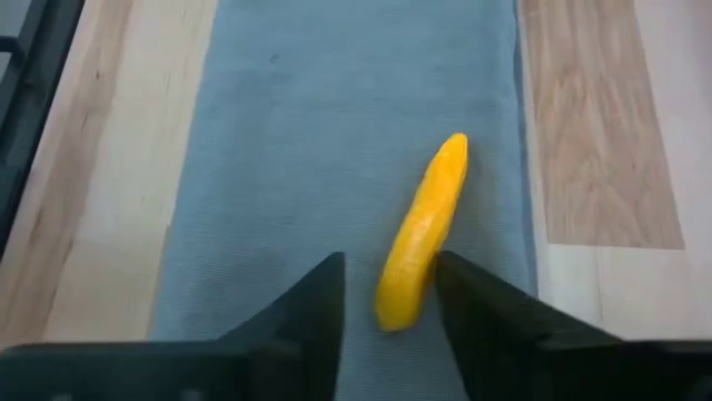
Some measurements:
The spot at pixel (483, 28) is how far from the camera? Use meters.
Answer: roughly 0.133 m
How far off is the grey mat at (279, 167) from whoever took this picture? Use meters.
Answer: roughly 0.121 m
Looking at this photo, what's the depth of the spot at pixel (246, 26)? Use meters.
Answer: roughly 0.136 m
